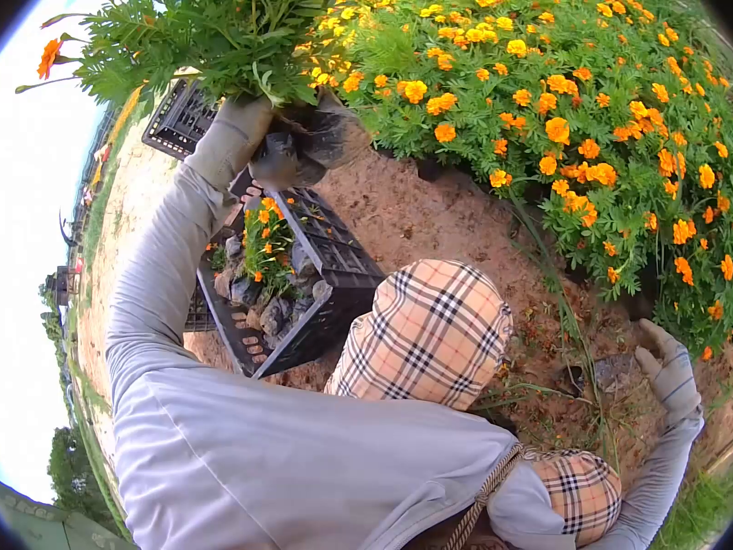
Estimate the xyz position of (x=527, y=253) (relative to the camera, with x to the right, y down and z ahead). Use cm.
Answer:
(36.3, -5.0, 56.5)

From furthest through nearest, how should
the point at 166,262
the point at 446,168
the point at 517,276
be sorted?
the point at 446,168
the point at 517,276
the point at 166,262

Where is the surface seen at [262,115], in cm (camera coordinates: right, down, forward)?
(-9.4, -14.5, 21.4)

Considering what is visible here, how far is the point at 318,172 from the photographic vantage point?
1.088ft

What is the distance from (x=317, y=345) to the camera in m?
0.71

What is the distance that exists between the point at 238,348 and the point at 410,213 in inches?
22.41

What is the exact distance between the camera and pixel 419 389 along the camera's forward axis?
290 mm

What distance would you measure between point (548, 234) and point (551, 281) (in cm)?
10.9

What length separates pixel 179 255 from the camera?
0.22 meters

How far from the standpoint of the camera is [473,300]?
25.9 centimetres

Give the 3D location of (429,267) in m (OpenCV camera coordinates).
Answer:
(0.067, -0.008, 0.292)

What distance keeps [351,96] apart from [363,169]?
0.925 feet

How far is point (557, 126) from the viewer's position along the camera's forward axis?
0.30 metres

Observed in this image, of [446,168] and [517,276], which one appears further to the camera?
[446,168]

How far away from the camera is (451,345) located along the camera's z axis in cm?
26.1

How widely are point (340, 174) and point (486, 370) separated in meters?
0.75

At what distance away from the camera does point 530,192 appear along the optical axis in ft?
1.50

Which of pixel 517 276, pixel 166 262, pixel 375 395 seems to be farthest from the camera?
pixel 517 276

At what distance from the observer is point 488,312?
0.845ft

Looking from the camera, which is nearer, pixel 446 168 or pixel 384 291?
pixel 384 291

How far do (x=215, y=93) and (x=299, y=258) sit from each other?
1.540 ft

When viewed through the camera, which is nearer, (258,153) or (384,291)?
(258,153)

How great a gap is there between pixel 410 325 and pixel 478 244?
429mm
